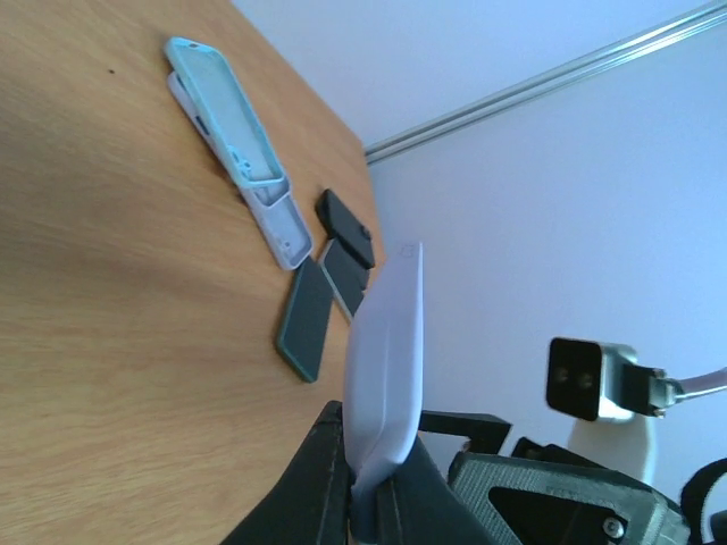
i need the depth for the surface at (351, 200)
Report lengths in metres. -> 0.741
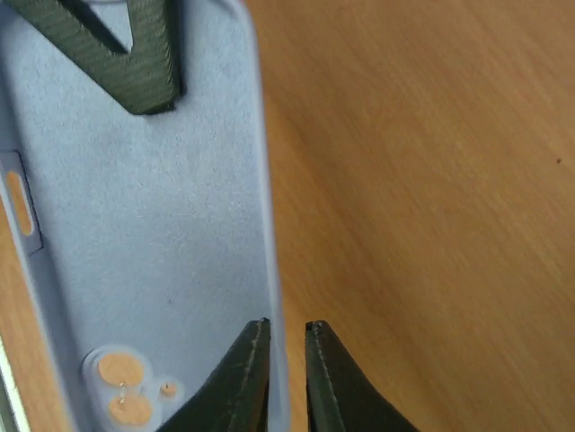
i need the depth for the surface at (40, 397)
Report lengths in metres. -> 0.227
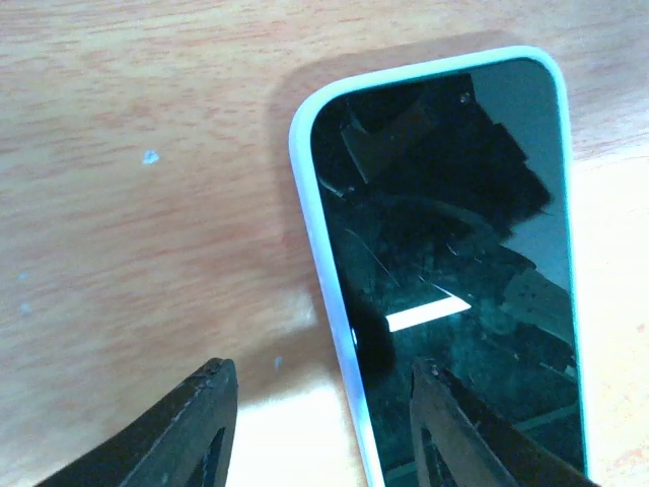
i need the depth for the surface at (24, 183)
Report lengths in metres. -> 0.084
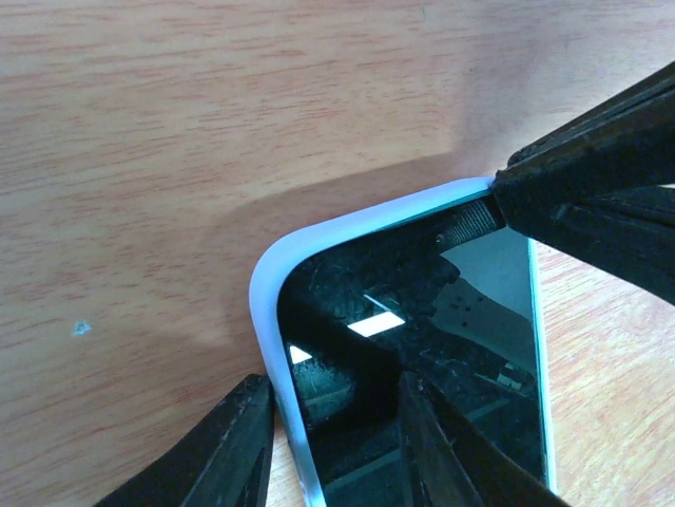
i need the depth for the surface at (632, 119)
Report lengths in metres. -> 0.065
